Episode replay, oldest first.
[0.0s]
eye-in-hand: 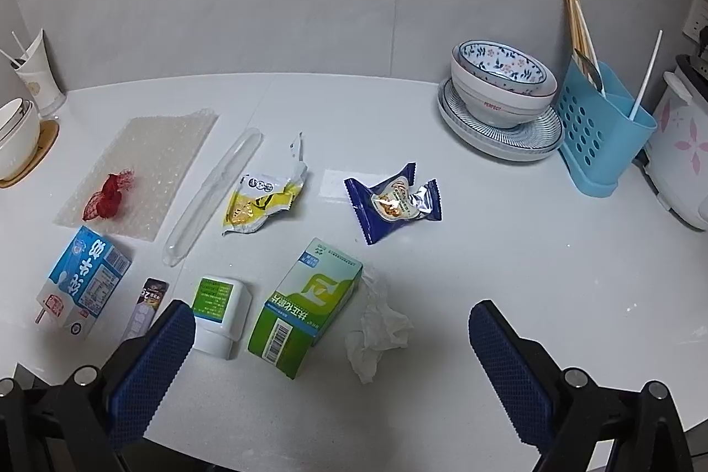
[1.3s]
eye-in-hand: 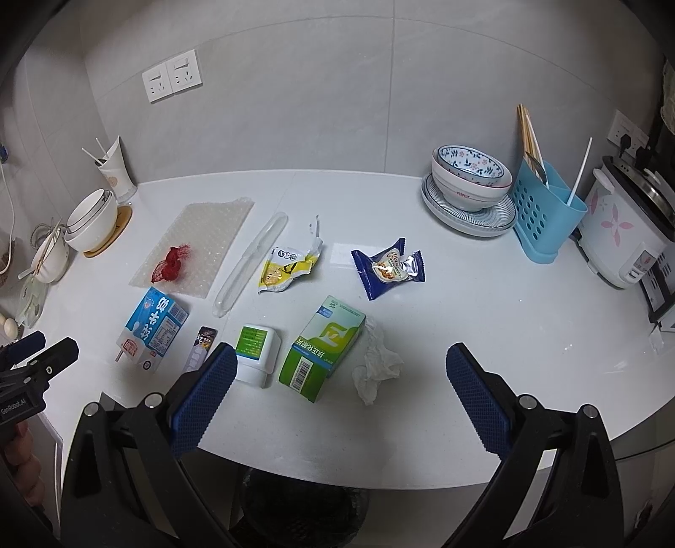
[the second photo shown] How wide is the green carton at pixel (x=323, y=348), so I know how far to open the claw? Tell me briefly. Around 0.051 m, I'd say.
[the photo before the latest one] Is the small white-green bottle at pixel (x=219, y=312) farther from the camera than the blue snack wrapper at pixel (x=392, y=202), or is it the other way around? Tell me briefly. I'd go with the blue snack wrapper.
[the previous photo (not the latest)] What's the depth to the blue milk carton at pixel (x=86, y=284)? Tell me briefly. 0.270 m from the camera.
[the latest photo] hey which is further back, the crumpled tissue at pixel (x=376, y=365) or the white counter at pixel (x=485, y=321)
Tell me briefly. The white counter is the farther one.
